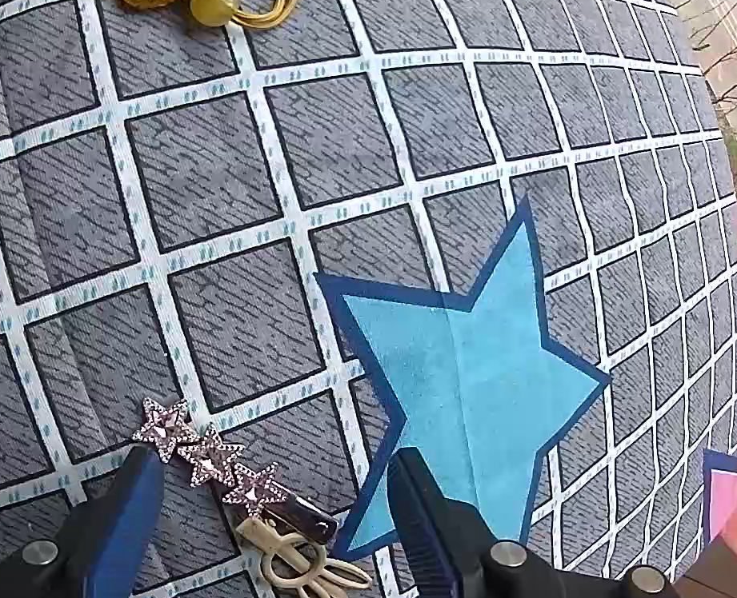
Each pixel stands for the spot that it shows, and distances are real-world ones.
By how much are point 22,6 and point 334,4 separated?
0.095 m

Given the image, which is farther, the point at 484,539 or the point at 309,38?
the point at 309,38

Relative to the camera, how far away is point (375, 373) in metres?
0.142

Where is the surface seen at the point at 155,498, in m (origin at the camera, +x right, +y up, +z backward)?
(-0.048, -0.047, -0.100)

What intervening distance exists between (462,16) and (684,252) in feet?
0.561

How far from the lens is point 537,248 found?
0.172 meters

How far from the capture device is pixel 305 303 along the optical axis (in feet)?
0.435

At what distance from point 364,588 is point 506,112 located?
0.563ft

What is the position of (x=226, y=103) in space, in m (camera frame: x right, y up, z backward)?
(-0.036, 0.054, -0.122)

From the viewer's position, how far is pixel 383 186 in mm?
144

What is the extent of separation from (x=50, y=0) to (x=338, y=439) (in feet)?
0.500

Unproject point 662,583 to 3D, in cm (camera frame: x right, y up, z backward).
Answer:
(5.5, -4.7, -6.5)

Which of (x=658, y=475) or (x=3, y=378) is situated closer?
(x=3, y=378)

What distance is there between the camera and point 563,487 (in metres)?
0.182

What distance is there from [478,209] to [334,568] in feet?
0.402

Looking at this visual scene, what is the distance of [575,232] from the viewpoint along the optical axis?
18.2 centimetres

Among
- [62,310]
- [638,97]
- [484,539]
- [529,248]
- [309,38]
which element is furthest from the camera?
[638,97]

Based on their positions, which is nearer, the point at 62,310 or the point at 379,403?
the point at 62,310

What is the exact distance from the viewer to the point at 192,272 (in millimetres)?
119

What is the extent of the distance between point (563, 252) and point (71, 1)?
0.603ft

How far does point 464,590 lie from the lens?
69mm

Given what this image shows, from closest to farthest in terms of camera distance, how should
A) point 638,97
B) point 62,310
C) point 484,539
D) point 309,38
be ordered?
point 484,539 → point 62,310 → point 309,38 → point 638,97

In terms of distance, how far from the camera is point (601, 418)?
0.637 feet
